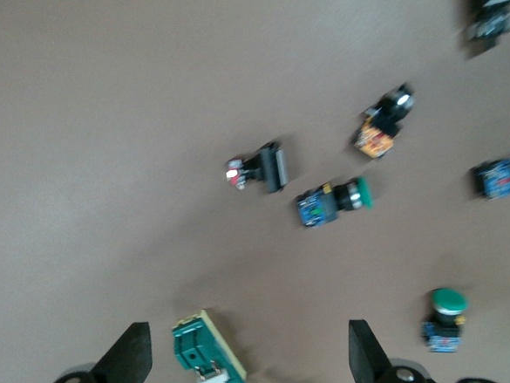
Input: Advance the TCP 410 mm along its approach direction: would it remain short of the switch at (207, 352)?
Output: No.
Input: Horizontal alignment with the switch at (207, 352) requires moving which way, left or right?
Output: Left.
